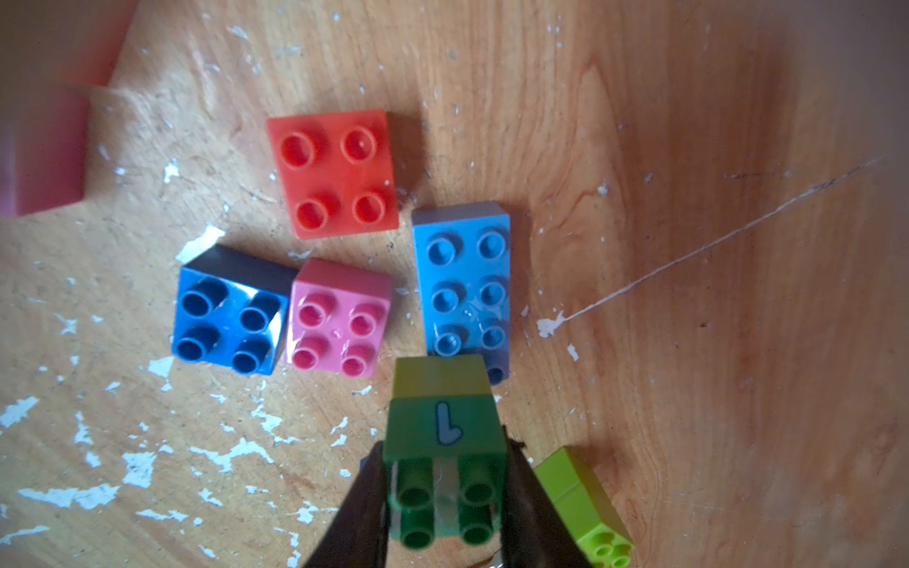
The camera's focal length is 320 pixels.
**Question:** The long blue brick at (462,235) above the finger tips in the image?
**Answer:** yes

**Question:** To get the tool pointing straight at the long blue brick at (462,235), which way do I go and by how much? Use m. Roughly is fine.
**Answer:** 0.00 m right, 0.05 m up

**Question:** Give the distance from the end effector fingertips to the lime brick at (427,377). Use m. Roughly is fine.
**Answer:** 0.02 m

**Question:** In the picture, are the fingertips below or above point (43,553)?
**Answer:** above

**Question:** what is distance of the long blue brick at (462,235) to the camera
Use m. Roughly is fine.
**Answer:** 0.10 m

